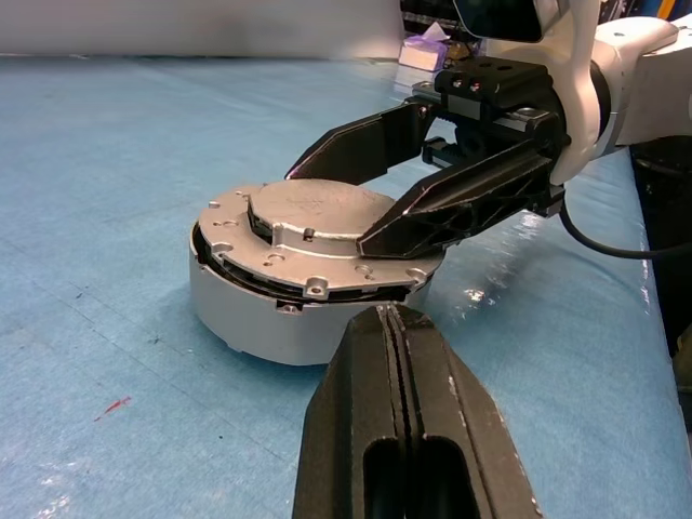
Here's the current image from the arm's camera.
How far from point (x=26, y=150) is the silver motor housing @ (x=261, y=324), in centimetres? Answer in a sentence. distance from the silver motor housing @ (x=261, y=324) to point (x=26, y=150) is roughly 24.4 centimetres
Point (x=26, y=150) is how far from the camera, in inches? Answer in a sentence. Point (x=26, y=150) lies at roughly 10.4 inches from the camera.
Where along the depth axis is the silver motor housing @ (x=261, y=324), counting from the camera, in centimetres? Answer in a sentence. From the lens, the silver motor housing @ (x=261, y=324) is about 12.4 centimetres away.
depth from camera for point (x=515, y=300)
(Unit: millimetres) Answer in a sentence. In this image, the depth of point (x=515, y=300) is roughly 208 millimetres.
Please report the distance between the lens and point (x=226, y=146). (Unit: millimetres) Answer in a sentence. Point (x=226, y=146) appears at a camera distance of 330 millimetres.
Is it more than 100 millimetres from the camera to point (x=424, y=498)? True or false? false
